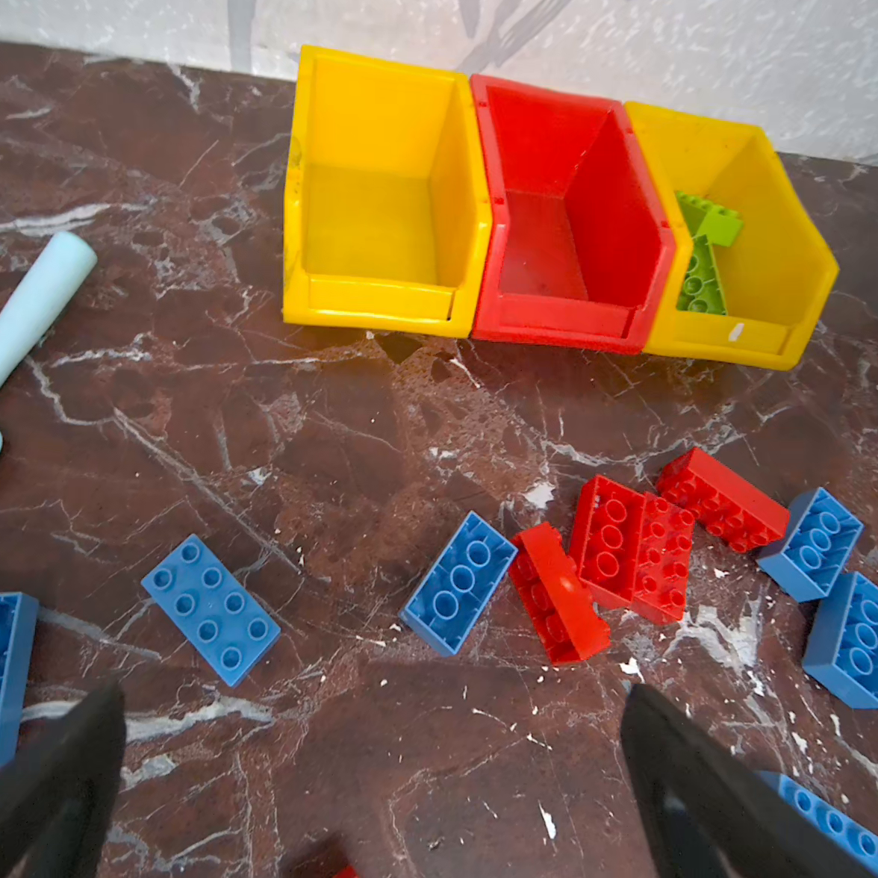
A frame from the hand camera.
Viewed from the camera, which direction does the studs-up brick located at (859,624) move if it trades places with the small blue studded plastic brick located at (192,587): left or right? Answer: left
If this photo were turned upside down, would the small blue studded plastic brick located at (192,587) show up to the left or right of the studs-up brick located at (859,624)? Answer: right
